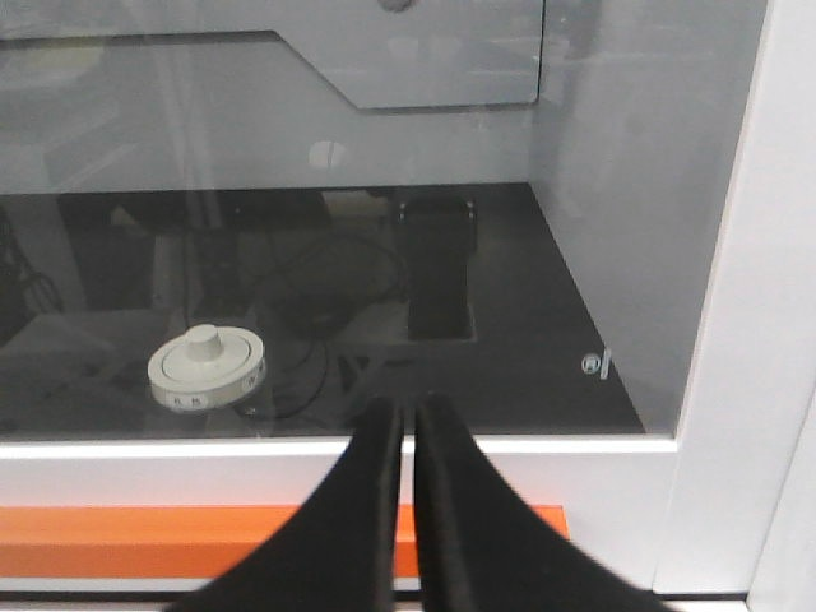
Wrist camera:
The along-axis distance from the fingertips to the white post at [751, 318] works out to 0.137 metres.
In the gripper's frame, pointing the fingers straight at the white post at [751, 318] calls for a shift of 0.141 metres right and 0.034 metres down.
